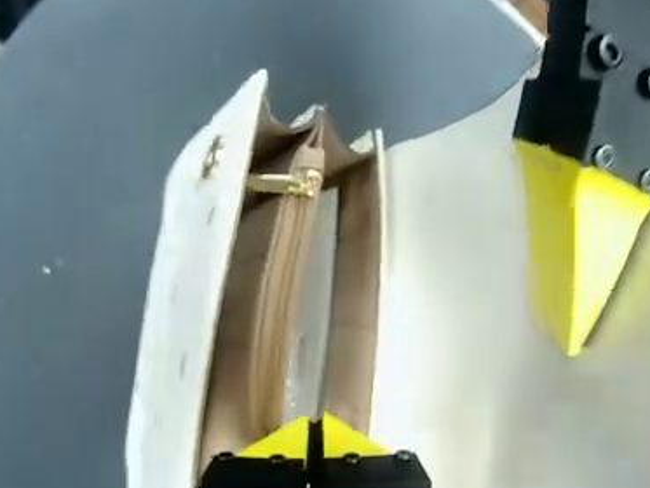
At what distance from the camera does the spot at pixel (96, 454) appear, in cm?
Estimated at 16.6 cm.
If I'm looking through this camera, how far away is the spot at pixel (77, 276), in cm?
Somewhere near 18.7 cm.
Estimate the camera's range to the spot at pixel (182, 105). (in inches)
9.4 in.
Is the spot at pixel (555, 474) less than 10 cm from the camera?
yes
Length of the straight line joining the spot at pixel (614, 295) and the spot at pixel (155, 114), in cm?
~26.6 cm
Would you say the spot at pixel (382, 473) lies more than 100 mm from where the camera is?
no
